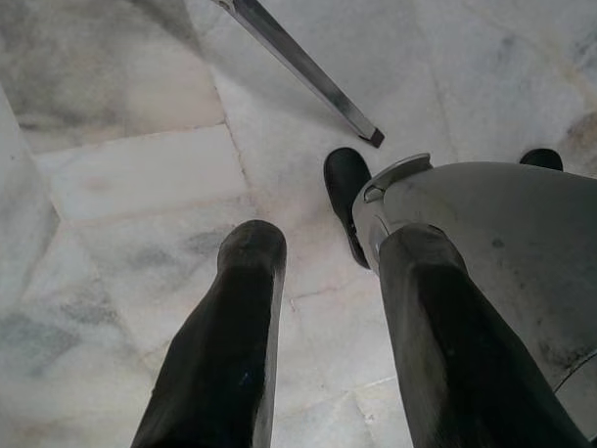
Relative to the camera, is the point at column 285, row 423 farther off than the point at column 208, row 90?
[a] Yes [b] No
[a]
Relative to the camera, is the point at column 211, row 246 farther off than the point at column 418, row 294?
[a] Yes [b] No
[a]
Relative to the camera, is the point at column 54, row 117 farther off than the point at column 262, row 31?
[a] No [b] Yes
[b]
What's the z-distance of the point at column 518, row 9 from the camera?
[a] 190.4 centimeters [b] 100.7 centimeters [c] 359.8 centimeters [d] 53.3 centimeters
[d]
